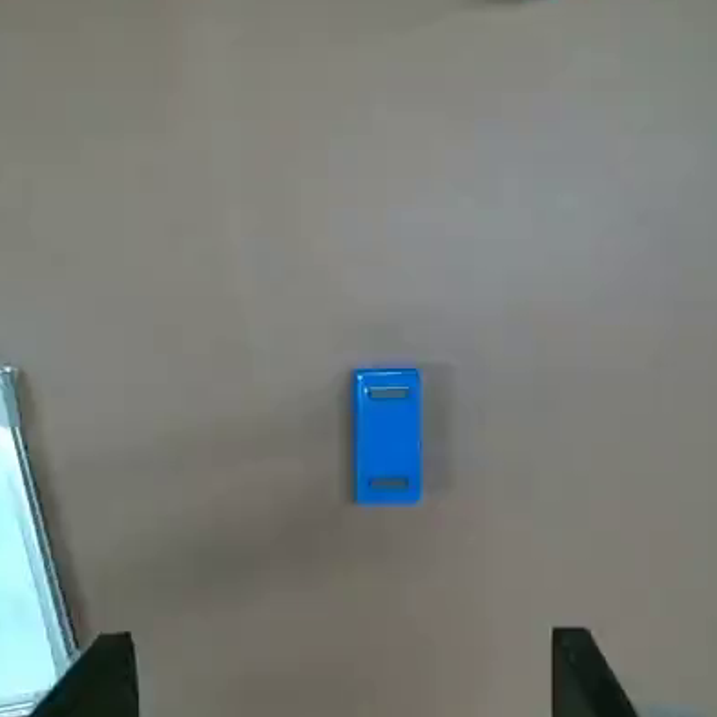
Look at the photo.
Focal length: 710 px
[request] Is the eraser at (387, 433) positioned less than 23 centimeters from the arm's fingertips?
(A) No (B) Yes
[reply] A
